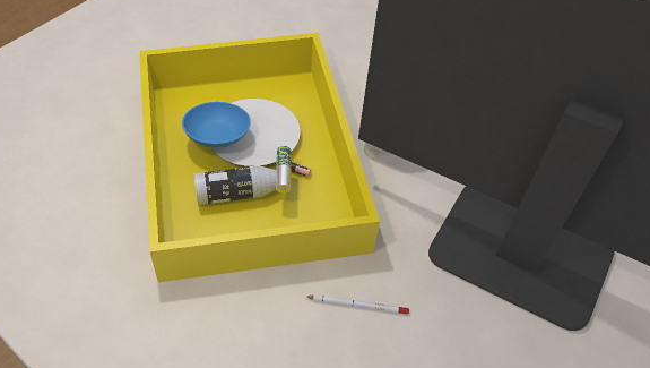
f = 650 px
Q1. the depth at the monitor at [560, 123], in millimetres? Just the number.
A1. 720

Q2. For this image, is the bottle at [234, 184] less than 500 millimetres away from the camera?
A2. No.

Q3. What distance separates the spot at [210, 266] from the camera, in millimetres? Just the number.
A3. 859

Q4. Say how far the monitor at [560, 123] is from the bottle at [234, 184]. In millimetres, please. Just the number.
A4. 435

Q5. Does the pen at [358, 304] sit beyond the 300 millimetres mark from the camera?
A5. Yes.

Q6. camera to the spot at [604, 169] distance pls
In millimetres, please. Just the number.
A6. 765

